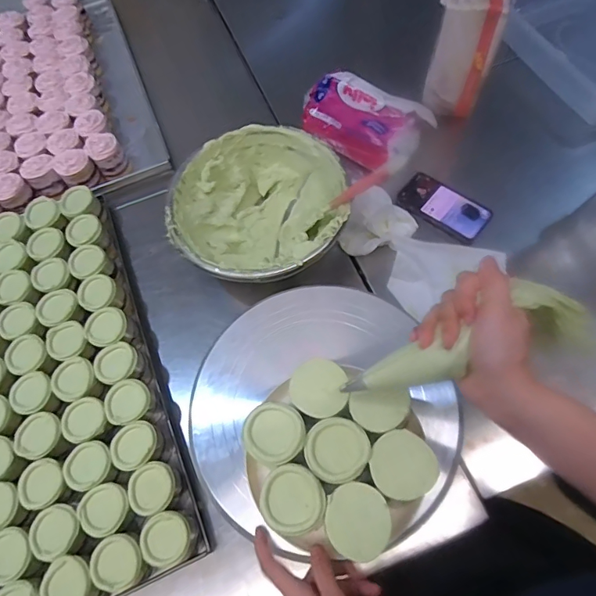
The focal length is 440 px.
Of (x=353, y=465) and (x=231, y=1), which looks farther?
(x=231, y=1)

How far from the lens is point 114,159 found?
2.571 feet

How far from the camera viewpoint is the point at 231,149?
0.71 m

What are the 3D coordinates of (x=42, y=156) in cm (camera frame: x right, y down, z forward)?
(-43.9, -24.3, 76.5)

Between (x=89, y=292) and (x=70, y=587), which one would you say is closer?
(x=70, y=587)

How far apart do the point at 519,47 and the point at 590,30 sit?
185 mm

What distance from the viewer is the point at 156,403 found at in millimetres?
620

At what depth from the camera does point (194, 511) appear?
56.3cm

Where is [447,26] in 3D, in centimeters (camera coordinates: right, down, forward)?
(23.1, -42.0, 68.7)

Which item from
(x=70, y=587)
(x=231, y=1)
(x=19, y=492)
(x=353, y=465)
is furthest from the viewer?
(x=231, y=1)

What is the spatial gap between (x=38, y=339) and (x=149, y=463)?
0.25m

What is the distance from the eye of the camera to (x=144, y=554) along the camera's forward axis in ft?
1.66

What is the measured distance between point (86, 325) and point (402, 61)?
1.17 m

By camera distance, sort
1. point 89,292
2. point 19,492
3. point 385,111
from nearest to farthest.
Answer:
point 19,492 < point 89,292 < point 385,111

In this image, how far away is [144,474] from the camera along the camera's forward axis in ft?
1.77

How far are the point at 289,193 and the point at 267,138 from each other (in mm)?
98

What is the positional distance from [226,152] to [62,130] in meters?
0.32

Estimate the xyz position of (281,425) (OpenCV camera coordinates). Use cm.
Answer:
(-1.6, 12.0, 41.8)

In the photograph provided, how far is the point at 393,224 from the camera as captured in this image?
2.321 feet

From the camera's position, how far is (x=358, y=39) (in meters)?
1.28

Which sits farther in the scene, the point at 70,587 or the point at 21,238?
the point at 21,238

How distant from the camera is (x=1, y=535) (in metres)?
0.53

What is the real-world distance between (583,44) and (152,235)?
0.94 m
